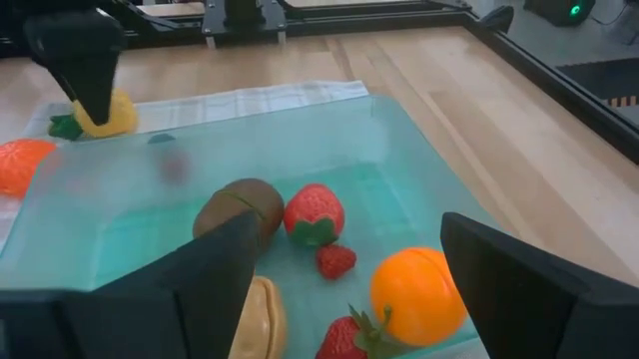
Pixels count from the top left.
the smaller red berry at pixel 335,260 grasp width: 0.027 metres.
range the strawberry at pixel 314,215 to the smaller red berry at pixel 335,260: 0.034 metres.
